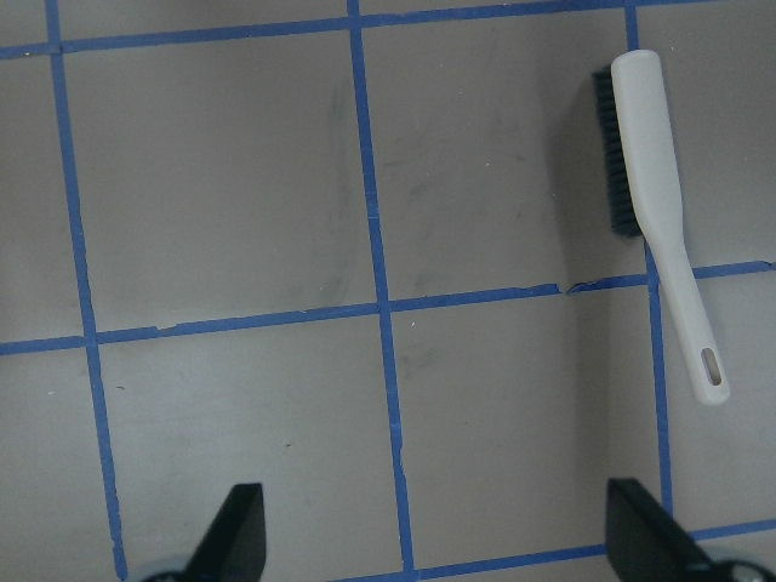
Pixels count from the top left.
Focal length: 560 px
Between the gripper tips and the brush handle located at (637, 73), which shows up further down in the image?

The gripper tips.

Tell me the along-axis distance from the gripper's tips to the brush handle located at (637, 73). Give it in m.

0.287 m.

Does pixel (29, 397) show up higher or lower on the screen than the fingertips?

Higher.

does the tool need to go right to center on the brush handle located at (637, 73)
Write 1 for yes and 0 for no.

1

